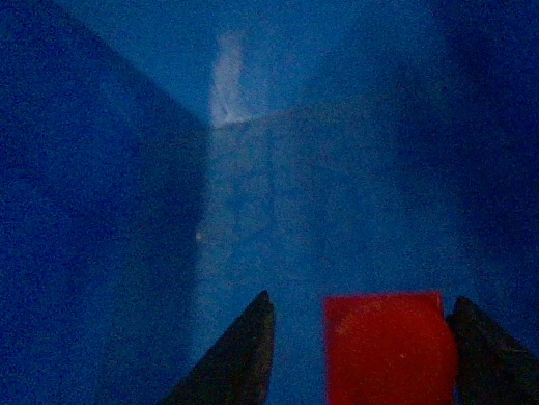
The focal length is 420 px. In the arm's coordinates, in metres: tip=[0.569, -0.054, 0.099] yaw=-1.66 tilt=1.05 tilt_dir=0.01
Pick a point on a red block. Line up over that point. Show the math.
Red block: pixel (390, 357)
Where the gripper would land: (359, 306)
Gap right in the picture ≈ 0.006 m
Gap up in the picture ≈ -0.014 m
Picture right, in the arm's axes = (cos(yaw), sin(yaw)) = (cos(-1.66), sin(-1.66)) = (-0.089, -0.996)
Picture up, in the arm's axes = (-sin(yaw), cos(yaw)) = (0.996, -0.089)
Move = gap right × picture right + gap up × picture up = 0.006 × (-0.089, -0.996) + (-0.014) × (0.996, -0.089) = (-0.014, -0.005) m
New position = tip + move = (0.569, -0.054) + (-0.014, -0.005) = (0.555, -0.059) m
Length of the move = √((-0.014)² + (-0.005)²) = 0.015 m
Lined up before the move (within 0.02 m)? 0.015 < 0.02, so yes
